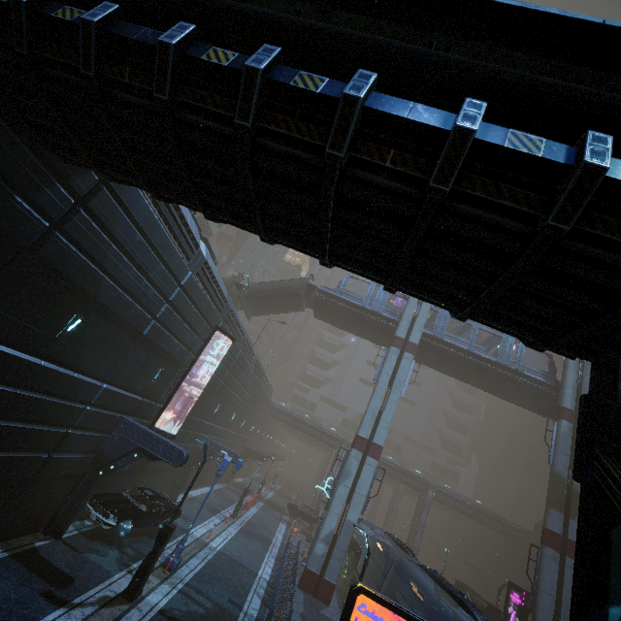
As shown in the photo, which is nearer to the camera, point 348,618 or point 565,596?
point 348,618

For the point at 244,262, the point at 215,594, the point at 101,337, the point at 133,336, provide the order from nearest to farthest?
the point at 101,337
the point at 133,336
the point at 215,594
the point at 244,262

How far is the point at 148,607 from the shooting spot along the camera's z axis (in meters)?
11.5

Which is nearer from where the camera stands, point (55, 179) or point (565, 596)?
point (55, 179)

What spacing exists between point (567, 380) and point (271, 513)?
3317cm

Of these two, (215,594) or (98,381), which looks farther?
(215,594)

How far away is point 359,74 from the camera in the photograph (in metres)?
3.80

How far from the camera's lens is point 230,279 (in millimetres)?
31781

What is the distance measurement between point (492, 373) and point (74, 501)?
3009 centimetres

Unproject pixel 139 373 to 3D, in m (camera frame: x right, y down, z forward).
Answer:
(-8.07, 2.95, 14.62)

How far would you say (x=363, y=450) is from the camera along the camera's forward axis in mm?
23328

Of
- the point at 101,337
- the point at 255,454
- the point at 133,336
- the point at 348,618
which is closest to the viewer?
the point at 348,618

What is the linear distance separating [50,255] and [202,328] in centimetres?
995

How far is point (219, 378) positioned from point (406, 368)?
15284 millimetres

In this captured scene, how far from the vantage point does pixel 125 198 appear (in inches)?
393

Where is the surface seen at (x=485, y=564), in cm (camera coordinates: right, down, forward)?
(2672, 3871, 4738)

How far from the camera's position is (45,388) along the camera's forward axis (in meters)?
10.0

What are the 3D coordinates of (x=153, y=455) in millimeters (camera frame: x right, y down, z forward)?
(-6987, 6468, 13844)

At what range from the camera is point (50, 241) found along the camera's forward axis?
8383 millimetres

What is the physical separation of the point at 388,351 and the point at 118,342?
808 inches

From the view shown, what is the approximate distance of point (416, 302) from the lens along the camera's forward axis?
28.9 metres

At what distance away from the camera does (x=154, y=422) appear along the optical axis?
1650cm

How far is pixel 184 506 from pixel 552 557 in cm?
2592
